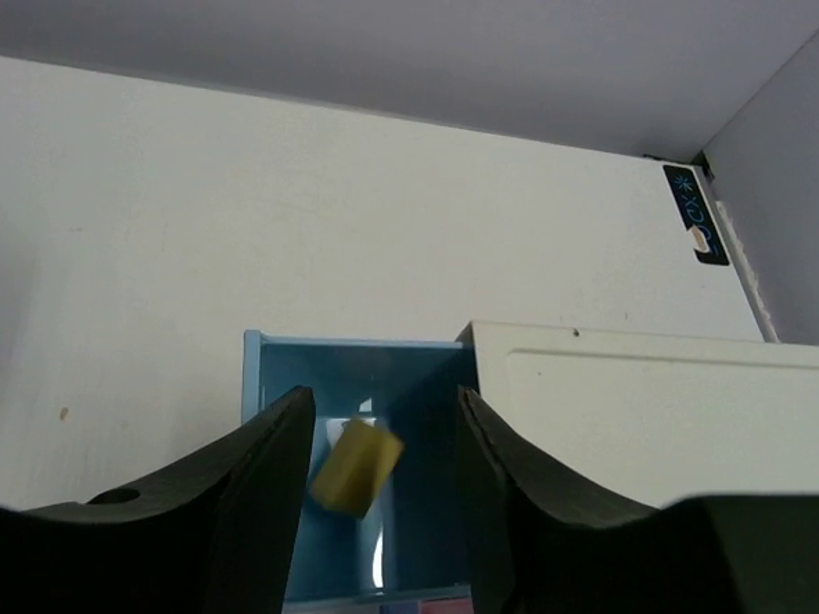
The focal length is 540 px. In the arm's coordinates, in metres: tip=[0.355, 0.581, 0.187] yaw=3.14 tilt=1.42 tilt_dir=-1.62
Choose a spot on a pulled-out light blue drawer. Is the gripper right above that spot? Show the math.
Pulled-out light blue drawer: pixel (356, 348)
Going straight down, the gripper lands at: (353, 445)
Offset right in the picture ≈ -0.007 m
Offset up in the picture ≈ 0.020 m
Picture right, in the arm's axes = (cos(yaw), sin(yaw)) = (cos(3.14), sin(3.14)) = (-1.000, 0.002)
Picture up, in the arm's axes = (-sin(yaw), cos(yaw)) = (-0.002, -1.000)
Move = offset right * picture right + offset up * picture up = -0.007 * (-1.000, 0.002) + 0.020 * (-0.002, -1.000) = (0.007, -0.020) m
Goal = tip + move = (0.355, 0.581) + (0.007, -0.020) = (0.362, 0.561) m
Length of the move = sqrt(0.007^2 + (-0.020)^2) = 0.021 m
Lined up (within 0.02 m)? 0.021 >= 0.02, so no
